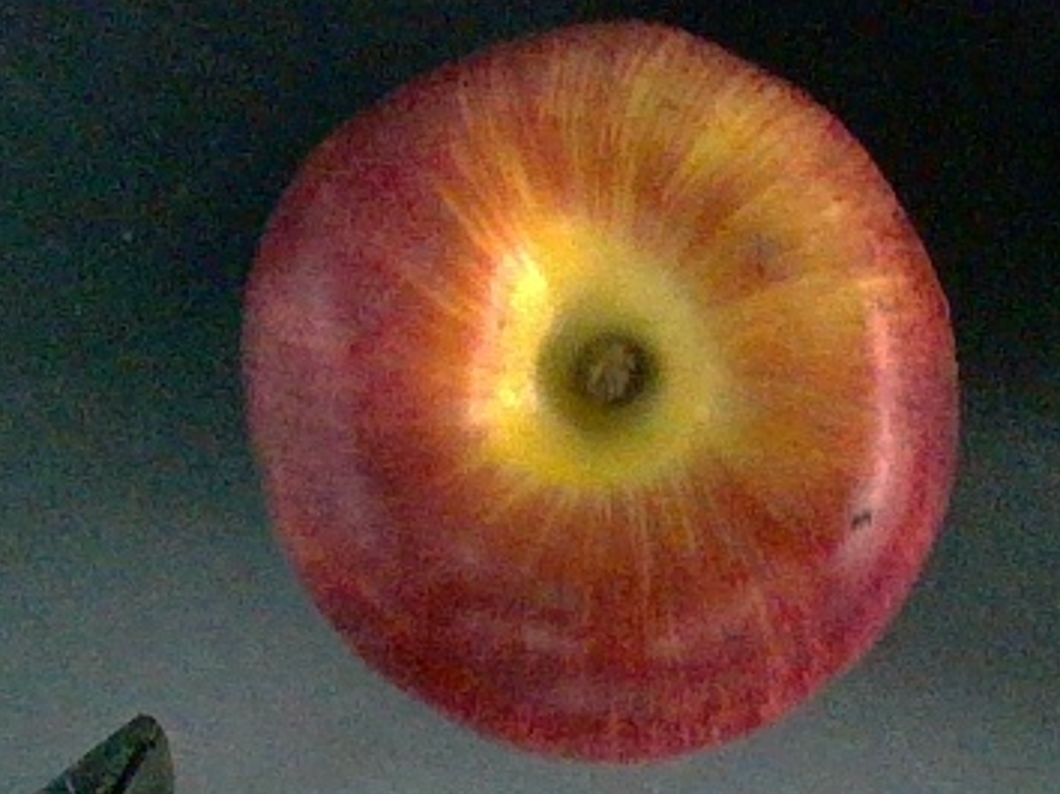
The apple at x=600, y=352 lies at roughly 11.2 centimetres from the camera.
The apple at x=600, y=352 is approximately 6.7 centimetres in width.
